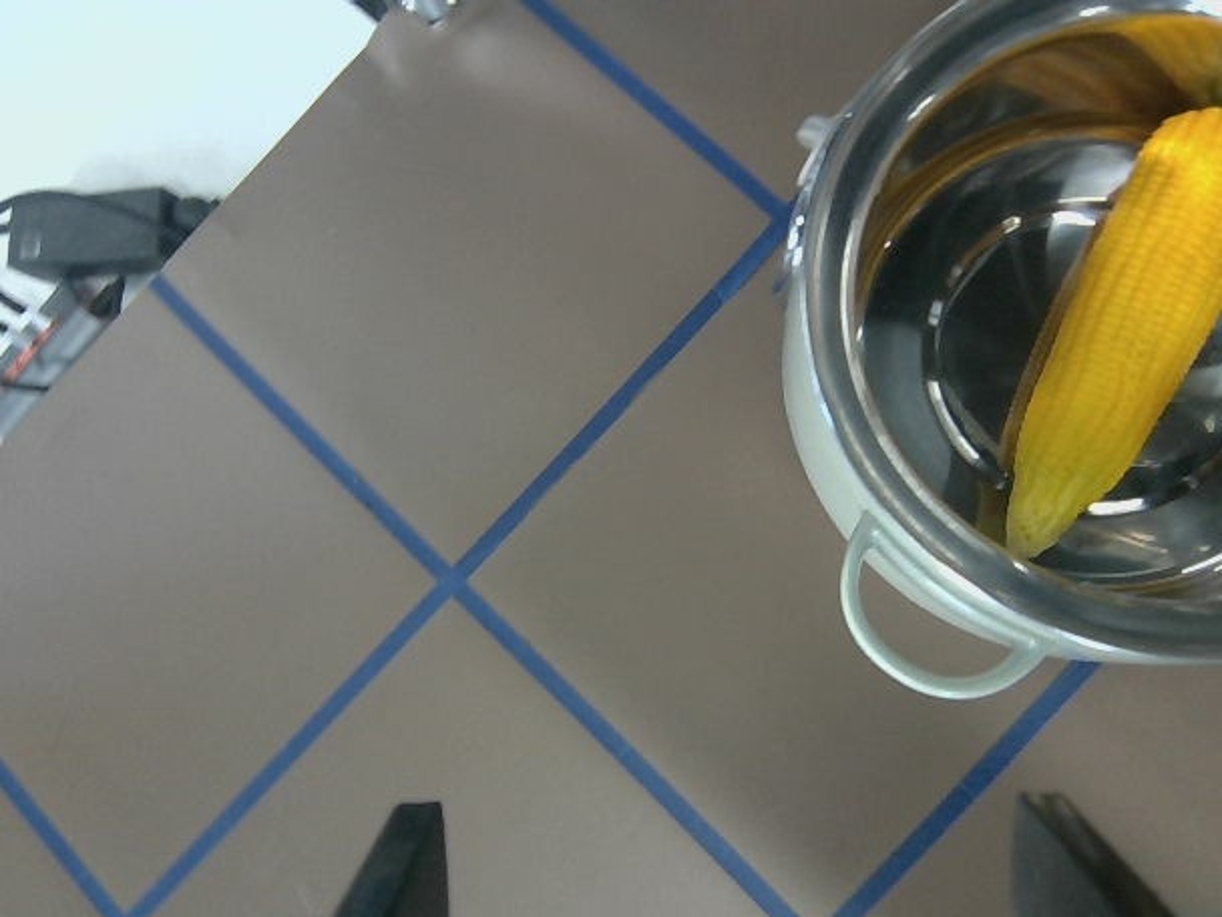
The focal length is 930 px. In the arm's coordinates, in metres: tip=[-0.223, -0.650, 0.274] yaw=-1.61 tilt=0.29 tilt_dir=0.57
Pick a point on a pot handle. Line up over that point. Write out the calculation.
Pot handle: at (971, 688)
Where the gripper would land: (776, 687)
Error right in the image ≈ 0.069 m
Error up in the image ≈ 0.008 m
Image right, in the arm's axes = (cos(yaw), sin(yaw)) = (cos(-1.61), sin(-1.61)) = (-0.039, -0.999)
Image up, in the arm's axes = (-sin(yaw), cos(yaw)) = (0.999, -0.039)
Move = error right × image right + error up × image up = 0.069 × (-0.039, -0.999) + 0.008 × (0.999, -0.039) = (0.005, -0.069) m
Goal = tip + move = (-0.223, -0.650) + (0.005, -0.069) = (-0.218, -0.719) m
Length of the move = √(0.005² + (-0.069)²) = 0.069 m
Lined up to begin with (within 0.02 m)? 0.069 ≥ 0.02, so no
